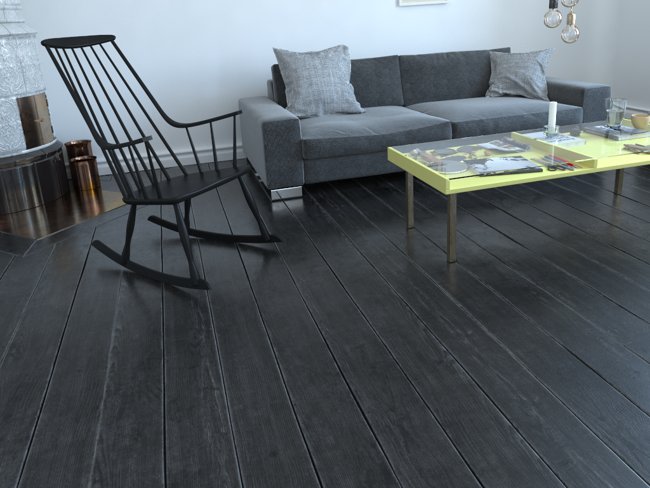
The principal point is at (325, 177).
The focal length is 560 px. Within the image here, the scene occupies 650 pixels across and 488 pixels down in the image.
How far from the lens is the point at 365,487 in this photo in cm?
128

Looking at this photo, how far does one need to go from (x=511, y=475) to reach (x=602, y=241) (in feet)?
4.96

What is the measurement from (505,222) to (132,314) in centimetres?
178

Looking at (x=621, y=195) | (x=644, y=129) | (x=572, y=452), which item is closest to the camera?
(x=572, y=452)

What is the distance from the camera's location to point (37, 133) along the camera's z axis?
135 inches

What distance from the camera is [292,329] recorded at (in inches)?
76.5

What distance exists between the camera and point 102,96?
3.95 m

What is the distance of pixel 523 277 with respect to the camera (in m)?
2.21

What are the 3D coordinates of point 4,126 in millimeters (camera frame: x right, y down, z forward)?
(-1859, -293, 3246)

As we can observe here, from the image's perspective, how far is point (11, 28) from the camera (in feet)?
10.6

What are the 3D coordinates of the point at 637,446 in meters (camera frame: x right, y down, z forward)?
(0.76, 0.65, 1.35)

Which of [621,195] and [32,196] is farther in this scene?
[32,196]

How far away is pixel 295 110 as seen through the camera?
364 centimetres

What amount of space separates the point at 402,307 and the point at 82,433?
1100 millimetres

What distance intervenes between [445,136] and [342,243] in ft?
3.90

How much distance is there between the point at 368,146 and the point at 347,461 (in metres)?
2.15

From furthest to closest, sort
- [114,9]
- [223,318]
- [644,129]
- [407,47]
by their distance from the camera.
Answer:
[644,129] > [407,47] > [114,9] > [223,318]

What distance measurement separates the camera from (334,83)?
368 centimetres

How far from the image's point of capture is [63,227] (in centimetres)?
304

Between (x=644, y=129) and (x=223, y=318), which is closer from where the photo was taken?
(x=223, y=318)

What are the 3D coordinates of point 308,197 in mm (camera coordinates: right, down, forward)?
(-100, 119, 3330)

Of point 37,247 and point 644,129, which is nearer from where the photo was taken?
point 37,247

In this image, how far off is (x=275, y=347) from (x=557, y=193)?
2.03 meters
